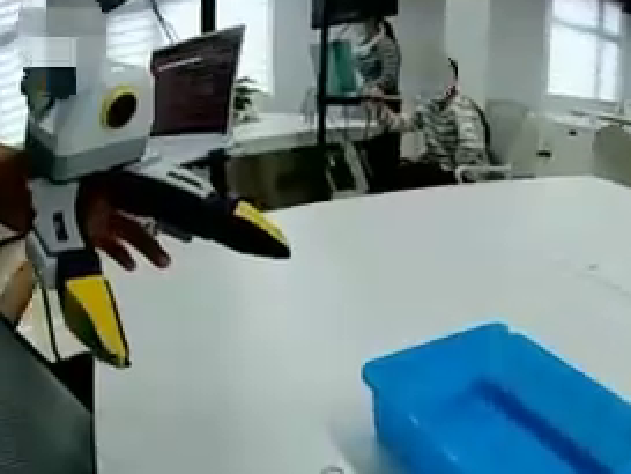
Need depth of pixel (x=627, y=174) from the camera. 9.3 ft
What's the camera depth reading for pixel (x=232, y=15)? 13.3 ft
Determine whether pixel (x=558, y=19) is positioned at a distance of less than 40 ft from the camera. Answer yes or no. yes
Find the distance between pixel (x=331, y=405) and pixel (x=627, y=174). 10.8 ft
